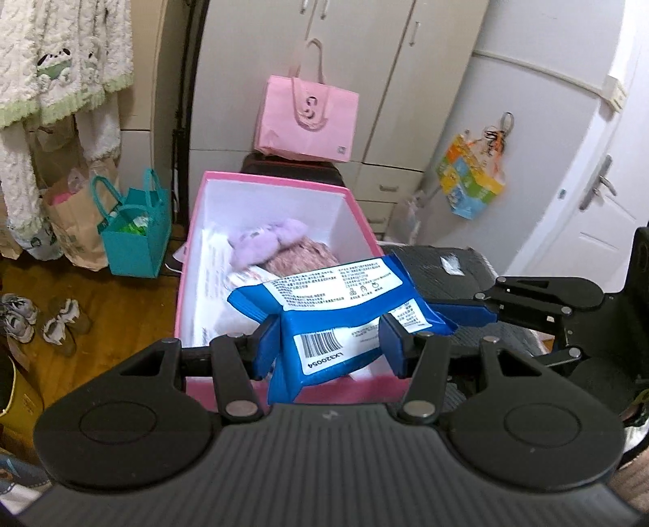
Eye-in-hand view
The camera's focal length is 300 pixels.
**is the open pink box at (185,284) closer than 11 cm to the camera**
No

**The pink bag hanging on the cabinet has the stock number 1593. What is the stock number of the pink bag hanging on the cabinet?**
Its stock number is 1593.

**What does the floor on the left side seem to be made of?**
It looks like wood or a wood-effect material.

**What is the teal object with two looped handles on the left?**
It is a teal bag with handles.

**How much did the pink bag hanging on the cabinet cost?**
The photo doesn't show what it cost, so I can't tell.

